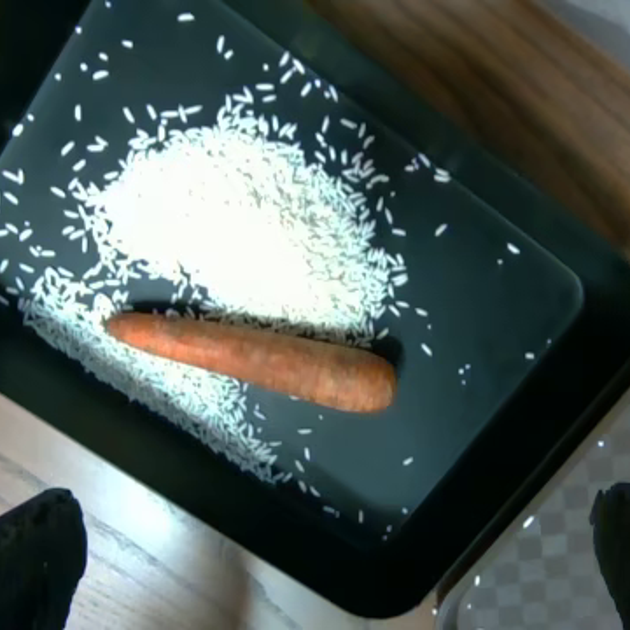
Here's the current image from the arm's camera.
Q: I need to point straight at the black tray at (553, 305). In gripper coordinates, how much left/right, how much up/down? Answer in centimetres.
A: right by 10.0 cm, down by 3.7 cm
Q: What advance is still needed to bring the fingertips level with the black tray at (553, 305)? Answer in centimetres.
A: about 16.4 cm
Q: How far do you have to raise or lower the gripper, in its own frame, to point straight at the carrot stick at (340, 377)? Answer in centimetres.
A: down by 5.7 cm
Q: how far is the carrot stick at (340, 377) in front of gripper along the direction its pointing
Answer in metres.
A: about 0.134 m
